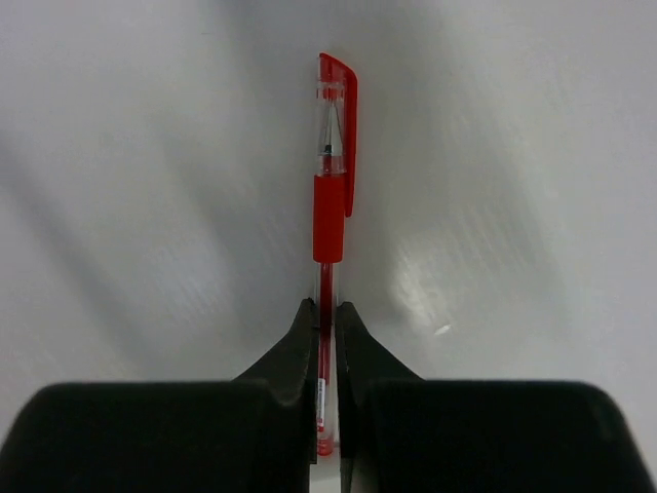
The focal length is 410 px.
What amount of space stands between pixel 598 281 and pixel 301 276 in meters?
0.11

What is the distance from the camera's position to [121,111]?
0.426ft

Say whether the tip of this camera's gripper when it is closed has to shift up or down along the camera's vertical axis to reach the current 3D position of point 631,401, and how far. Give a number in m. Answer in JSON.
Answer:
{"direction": "down", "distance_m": 0.039}

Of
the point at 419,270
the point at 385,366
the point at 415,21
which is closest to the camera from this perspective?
the point at 385,366

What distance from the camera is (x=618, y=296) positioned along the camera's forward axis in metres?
0.15

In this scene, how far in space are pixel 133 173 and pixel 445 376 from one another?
13.6 centimetres

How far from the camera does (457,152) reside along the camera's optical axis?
133 mm

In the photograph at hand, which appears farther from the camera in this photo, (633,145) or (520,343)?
(520,343)

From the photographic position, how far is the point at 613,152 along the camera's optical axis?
133mm

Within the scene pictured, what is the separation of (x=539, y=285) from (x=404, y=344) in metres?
0.05

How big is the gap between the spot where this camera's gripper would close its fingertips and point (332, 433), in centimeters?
5.2

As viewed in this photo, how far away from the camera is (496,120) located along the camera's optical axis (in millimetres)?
130

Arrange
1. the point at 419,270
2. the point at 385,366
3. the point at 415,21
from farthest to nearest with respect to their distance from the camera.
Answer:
the point at 419,270, the point at 415,21, the point at 385,366

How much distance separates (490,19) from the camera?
12.1cm

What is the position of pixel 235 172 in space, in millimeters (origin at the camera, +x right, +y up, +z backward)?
(-34, 27, -135)

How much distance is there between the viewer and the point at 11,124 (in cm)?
13.1

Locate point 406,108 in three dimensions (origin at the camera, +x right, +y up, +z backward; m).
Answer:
(0.022, 0.046, -0.129)

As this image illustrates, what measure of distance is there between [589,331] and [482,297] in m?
0.04

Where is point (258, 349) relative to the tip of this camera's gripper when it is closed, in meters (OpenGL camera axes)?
(-0.027, -0.016, -0.006)

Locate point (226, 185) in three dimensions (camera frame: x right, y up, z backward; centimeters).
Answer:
(-3.7, 2.2, -13.7)

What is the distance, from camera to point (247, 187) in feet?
0.45

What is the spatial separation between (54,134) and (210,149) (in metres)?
0.05

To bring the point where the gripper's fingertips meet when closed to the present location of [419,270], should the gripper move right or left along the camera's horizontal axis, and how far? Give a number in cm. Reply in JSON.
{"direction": "right", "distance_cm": 3.3}

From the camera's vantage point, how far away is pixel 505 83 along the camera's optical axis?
0.415 feet

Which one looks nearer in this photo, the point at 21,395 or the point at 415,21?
the point at 415,21
